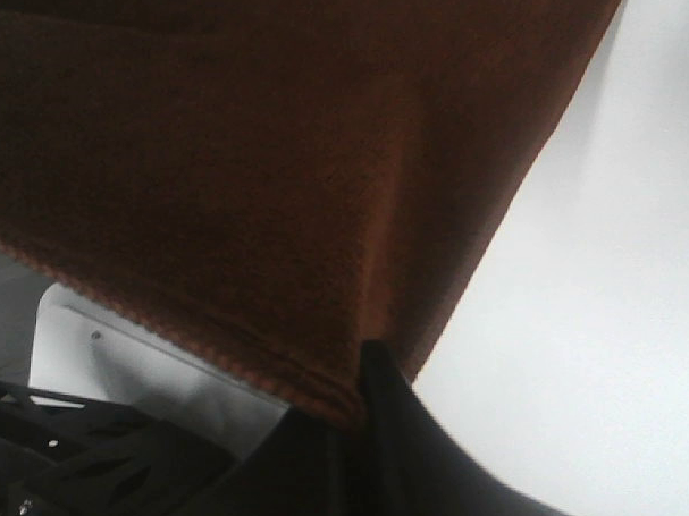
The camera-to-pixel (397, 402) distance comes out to 0.092m.
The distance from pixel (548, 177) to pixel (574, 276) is 0.051m.
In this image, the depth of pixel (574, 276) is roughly 0.283m.
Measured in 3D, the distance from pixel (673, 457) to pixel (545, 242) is 0.129m.
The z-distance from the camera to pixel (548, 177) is 0.273m.
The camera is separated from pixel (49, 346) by 0.632m.
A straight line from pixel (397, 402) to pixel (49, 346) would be 0.637m long.
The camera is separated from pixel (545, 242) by 0.282m.
